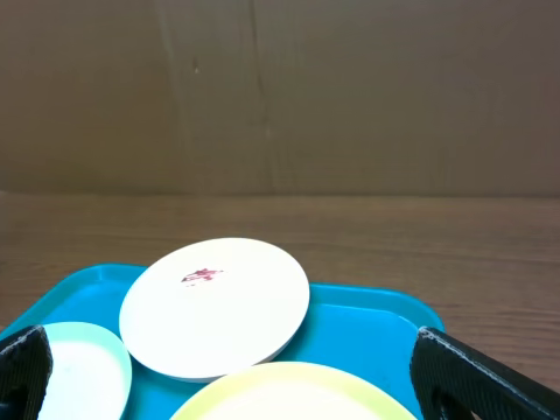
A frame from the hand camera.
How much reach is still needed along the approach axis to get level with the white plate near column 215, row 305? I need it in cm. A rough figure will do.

25cm

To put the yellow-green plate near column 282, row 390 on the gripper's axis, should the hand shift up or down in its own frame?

down

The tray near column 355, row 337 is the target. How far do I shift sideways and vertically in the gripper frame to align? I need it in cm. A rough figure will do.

right 11cm, down 17cm

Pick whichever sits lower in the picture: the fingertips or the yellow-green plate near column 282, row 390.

the yellow-green plate near column 282, row 390

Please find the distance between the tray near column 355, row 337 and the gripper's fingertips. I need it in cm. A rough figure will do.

28cm

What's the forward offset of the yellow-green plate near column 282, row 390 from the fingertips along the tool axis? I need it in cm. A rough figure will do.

13cm

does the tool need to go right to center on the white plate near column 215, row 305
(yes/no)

no

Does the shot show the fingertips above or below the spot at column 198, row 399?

above

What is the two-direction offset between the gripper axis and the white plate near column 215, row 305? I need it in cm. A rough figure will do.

left 2cm, down 19cm

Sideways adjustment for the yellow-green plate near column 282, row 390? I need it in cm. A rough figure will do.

right 4cm

